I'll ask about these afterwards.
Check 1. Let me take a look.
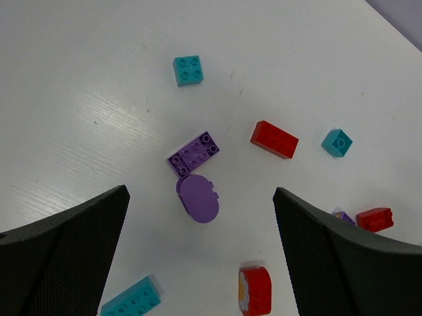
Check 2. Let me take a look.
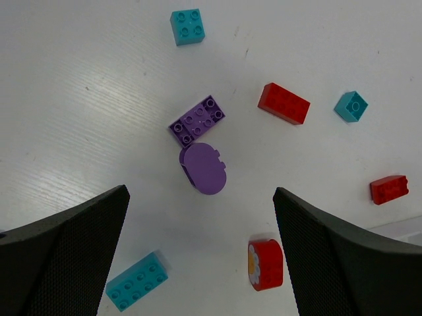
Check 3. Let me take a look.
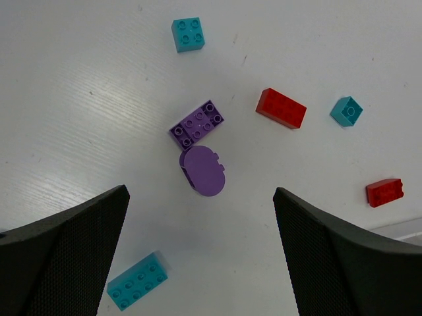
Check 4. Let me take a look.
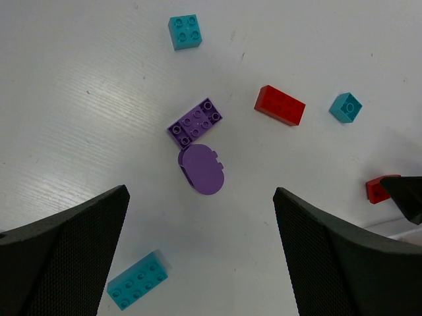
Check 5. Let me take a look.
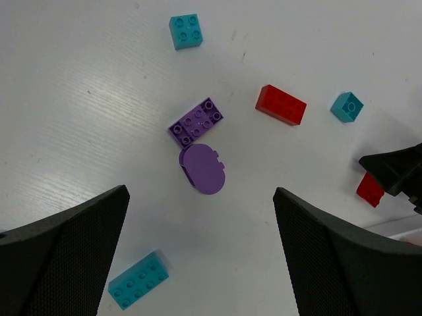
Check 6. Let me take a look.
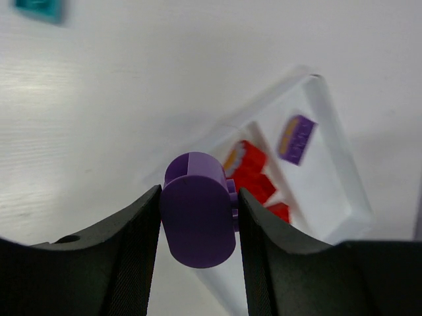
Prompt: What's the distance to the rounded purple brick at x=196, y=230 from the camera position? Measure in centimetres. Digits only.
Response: 13.6

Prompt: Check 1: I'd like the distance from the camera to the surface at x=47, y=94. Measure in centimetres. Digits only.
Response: 29.4

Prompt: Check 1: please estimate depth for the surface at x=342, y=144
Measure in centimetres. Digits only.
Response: 39.2

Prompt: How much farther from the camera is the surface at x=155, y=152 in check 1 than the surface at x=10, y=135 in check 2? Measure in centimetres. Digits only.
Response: 6.9

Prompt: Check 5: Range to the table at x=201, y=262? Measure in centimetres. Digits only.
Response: 33.7

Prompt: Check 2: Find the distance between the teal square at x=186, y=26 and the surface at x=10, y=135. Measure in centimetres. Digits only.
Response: 21.8

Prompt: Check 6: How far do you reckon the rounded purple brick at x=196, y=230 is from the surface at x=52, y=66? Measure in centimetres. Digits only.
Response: 22.2

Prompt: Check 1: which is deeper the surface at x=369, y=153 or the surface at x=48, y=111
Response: surface at x=369, y=153

